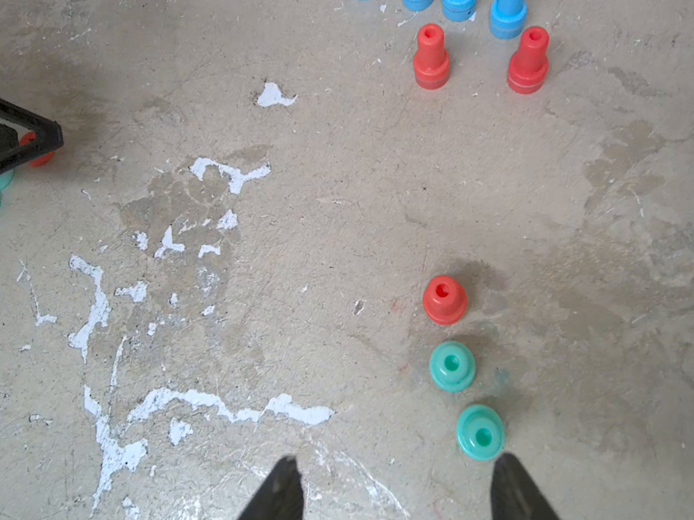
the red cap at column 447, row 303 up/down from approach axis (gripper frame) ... Down: 3.9 centimeters
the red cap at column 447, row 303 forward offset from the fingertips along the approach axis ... 12.4 centimeters
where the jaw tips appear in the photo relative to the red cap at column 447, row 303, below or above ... Below
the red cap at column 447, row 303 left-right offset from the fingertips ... Right: 2.7 centimeters
